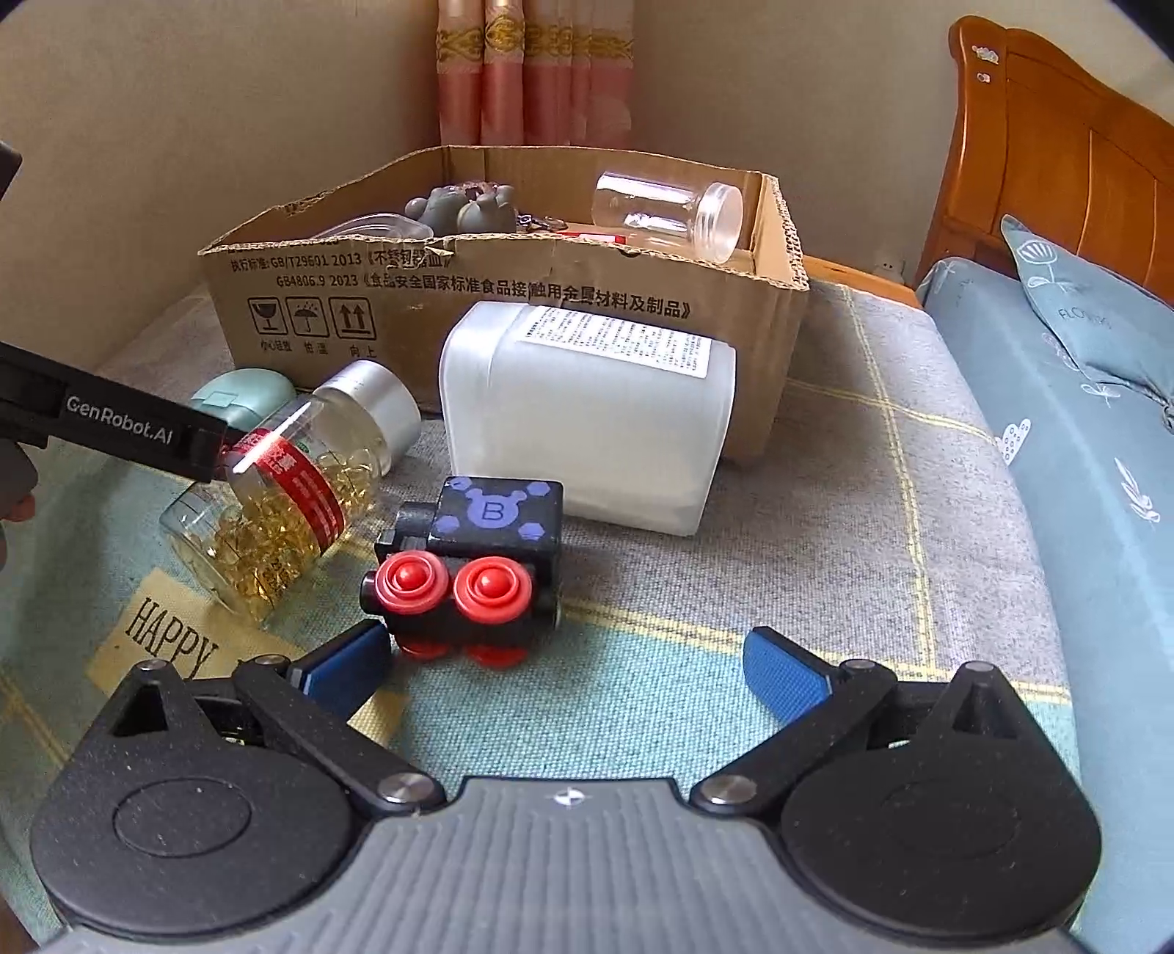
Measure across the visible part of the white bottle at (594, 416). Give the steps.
Physical size ≈ 8.2 cm
Edges: (439, 386), (723, 442)
Apparent size = √((723 - 439)² + (442 - 386)²) = 289 px
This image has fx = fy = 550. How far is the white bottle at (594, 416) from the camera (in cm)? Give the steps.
Distance from the camera = focal length × physical size / apparent size = 550 × 8.2 / 289 = 15.6 cm
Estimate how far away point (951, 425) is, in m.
0.238
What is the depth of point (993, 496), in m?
0.201
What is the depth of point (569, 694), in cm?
14.3
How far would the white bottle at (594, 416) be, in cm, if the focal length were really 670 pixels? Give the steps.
Distance from the camera = focal length × physical size / apparent size = 670 × 8.2 / 289 = 19.0 cm
